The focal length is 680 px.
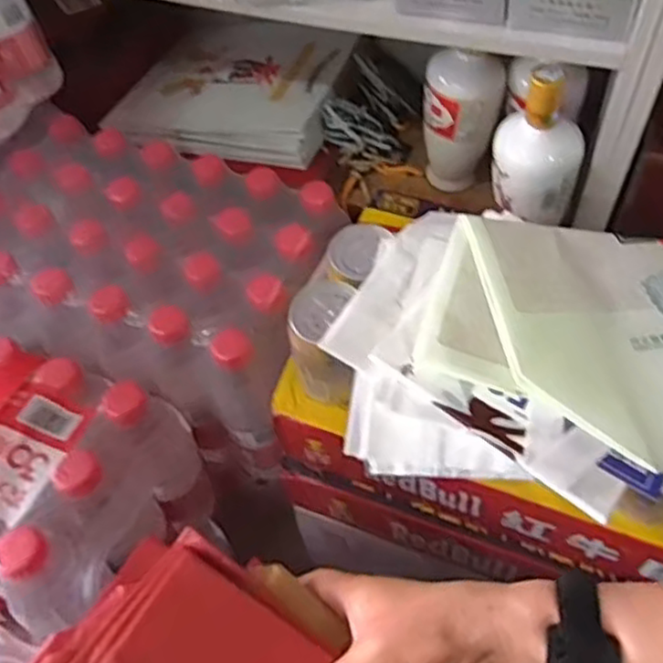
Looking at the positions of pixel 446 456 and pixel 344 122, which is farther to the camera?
pixel 344 122

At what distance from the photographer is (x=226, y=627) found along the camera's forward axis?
1.306ft

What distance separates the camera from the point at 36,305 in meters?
0.642

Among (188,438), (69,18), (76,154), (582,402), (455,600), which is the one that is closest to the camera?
(455,600)

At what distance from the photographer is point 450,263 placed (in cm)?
51.3

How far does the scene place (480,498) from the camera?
0.576m

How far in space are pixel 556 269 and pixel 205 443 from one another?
0.379 metres

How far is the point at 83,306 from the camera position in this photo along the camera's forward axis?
0.617m

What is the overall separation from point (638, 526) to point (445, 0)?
0.437 m

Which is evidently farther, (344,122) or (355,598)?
(344,122)

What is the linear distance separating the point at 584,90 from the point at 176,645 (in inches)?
23.15

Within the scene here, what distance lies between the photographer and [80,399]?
0.579 metres

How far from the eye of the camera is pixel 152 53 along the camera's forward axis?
3.022ft

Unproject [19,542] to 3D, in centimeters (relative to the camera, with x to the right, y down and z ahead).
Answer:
(-20.7, 13.5, 51.0)

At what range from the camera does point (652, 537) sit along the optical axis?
0.515 metres

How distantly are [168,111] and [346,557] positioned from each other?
0.562 metres

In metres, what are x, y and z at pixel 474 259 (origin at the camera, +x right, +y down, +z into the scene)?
(0.110, -0.056, 0.507)

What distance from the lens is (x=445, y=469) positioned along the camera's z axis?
468 millimetres

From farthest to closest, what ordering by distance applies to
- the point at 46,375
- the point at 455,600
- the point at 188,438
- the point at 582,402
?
the point at 188,438
the point at 46,375
the point at 582,402
the point at 455,600

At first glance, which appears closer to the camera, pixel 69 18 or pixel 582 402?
pixel 582 402

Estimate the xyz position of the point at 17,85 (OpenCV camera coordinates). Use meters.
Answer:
(-0.329, -0.262, 0.709)

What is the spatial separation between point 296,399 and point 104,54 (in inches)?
23.51

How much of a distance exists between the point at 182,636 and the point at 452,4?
18.87 inches
